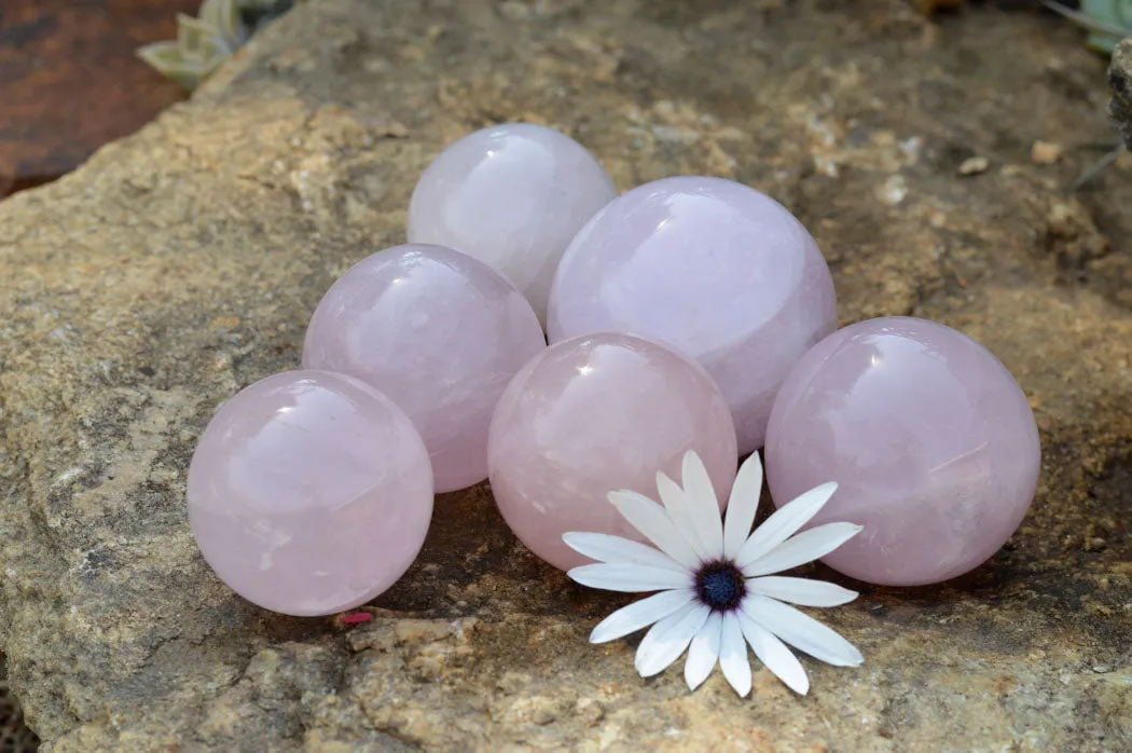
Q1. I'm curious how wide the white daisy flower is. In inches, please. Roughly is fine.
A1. 2 inches.

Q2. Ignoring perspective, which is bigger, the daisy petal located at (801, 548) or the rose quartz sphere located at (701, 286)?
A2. The rose quartz sphere.

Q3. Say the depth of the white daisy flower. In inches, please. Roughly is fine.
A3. 15 inches.

